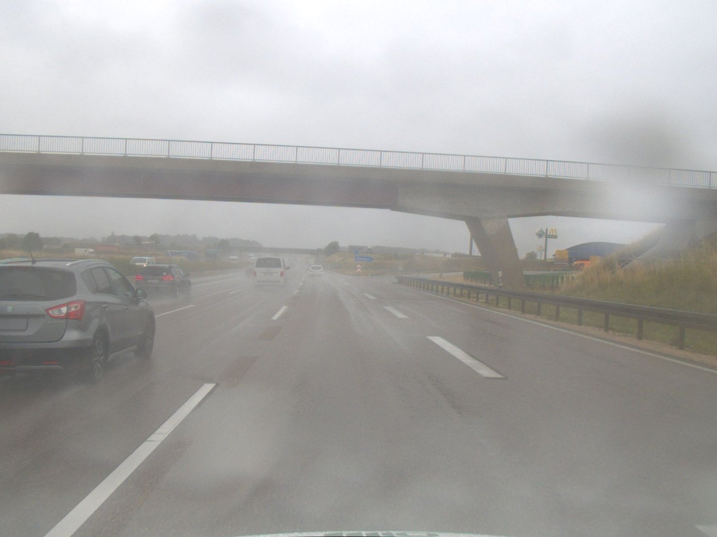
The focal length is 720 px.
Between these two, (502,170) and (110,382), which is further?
(502,170)

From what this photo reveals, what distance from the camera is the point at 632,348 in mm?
14569

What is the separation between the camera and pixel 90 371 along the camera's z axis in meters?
8.52

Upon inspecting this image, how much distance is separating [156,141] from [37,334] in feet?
120

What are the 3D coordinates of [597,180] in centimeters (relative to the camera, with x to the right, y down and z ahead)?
(1416, -498, 4323)

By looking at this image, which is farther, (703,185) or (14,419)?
(703,185)

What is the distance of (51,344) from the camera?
700 centimetres

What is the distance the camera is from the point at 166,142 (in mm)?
41940

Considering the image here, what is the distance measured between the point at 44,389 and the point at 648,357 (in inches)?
399

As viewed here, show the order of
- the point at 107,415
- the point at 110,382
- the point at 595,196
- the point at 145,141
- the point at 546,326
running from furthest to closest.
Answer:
the point at 595,196 > the point at 145,141 > the point at 546,326 > the point at 110,382 > the point at 107,415

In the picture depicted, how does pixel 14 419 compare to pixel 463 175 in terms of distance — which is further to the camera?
pixel 463 175

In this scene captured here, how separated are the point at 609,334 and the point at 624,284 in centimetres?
1216

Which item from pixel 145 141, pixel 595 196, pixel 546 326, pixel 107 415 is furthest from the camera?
pixel 595 196

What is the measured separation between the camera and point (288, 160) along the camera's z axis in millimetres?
42153

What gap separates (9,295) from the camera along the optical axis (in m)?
6.83

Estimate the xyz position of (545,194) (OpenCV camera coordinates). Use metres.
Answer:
(11.39, -4.32, 44.39)

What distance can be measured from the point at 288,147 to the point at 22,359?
1430 inches

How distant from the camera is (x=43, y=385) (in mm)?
6923

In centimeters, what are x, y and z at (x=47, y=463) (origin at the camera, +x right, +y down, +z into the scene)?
(-296, 177, 684)

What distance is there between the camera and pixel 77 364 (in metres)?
7.02

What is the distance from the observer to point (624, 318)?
797 inches

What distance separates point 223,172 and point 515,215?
18.0 meters

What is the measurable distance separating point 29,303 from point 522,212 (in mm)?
39790
